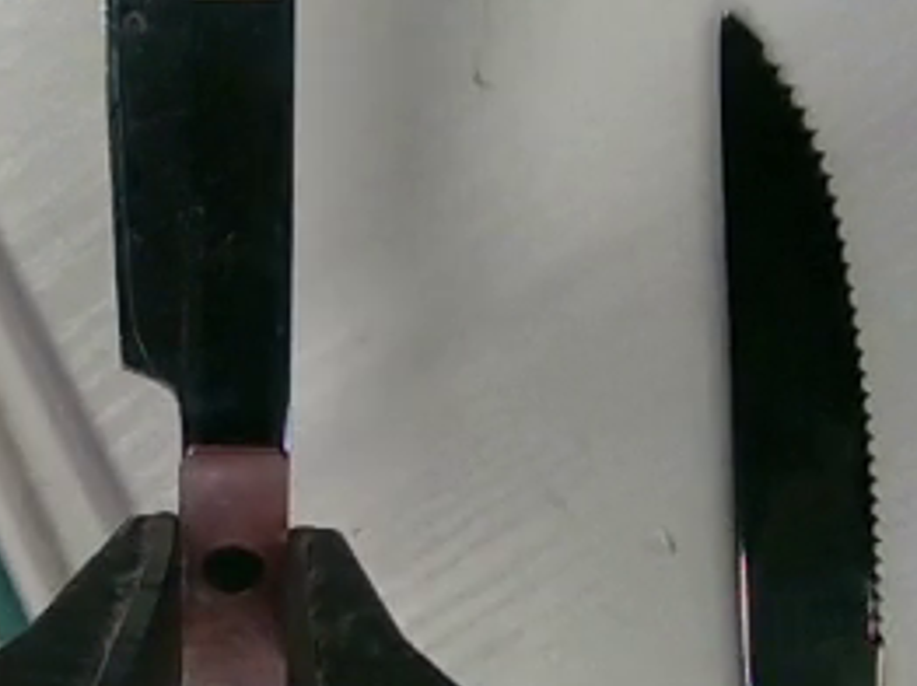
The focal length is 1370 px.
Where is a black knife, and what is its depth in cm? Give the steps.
Pixel: (792, 411)
Opposite edges: (729, 396), (862, 388)
Apparent span = sqrt((862 - 729)^2 + (396 - 388)^2) = 133 px
Real span ≈ 1.7 cm
Depth = focal length * real span / apparent span = 1370 * 1.7 / 133 = 17.5 cm
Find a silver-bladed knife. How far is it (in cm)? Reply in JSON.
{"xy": [204, 61], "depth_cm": 12.4}
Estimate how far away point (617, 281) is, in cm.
17.7
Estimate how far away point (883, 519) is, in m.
0.186
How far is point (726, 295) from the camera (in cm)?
17.6
